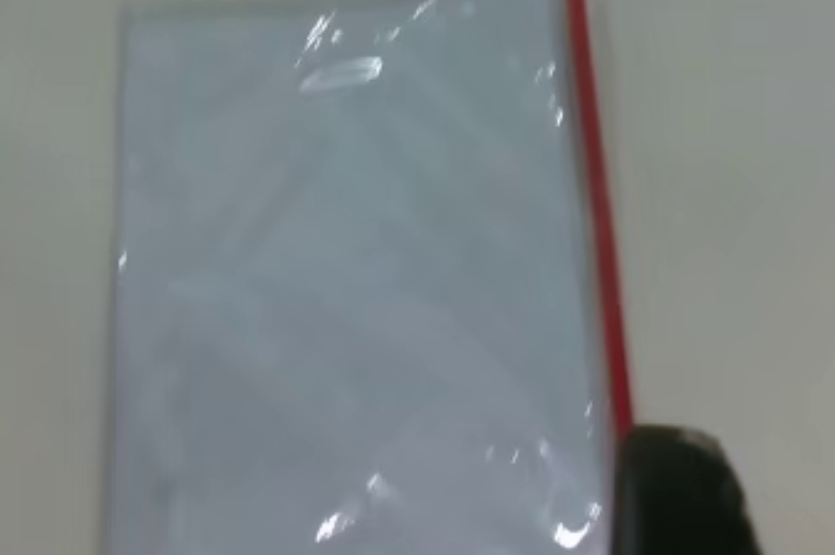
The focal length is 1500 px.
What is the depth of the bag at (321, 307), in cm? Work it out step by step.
True span ≈ 23.3 cm
Opposite edges: (112, 307), (620, 307)
Apparent span = 620 - 112 = 508 px
Distance = focal length · true span / apparent span = 1500 · 23.3 / 508 = 68.8 cm
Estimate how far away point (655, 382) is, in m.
0.668
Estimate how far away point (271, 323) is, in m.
0.690
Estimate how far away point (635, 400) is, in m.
0.666
